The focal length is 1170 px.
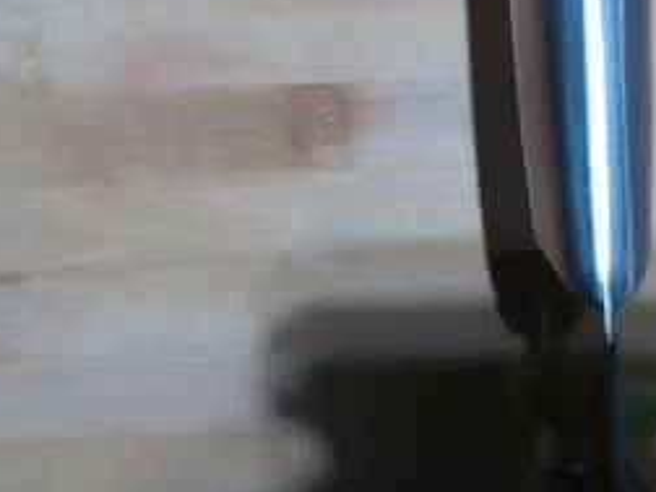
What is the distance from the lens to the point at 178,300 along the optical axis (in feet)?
0.688

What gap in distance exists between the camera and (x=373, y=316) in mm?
208

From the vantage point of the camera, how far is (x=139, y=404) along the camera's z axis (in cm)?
21.1

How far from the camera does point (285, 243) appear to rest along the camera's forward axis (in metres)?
0.209

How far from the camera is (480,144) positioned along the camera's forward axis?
0.678 ft

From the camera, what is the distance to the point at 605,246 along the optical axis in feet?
0.557
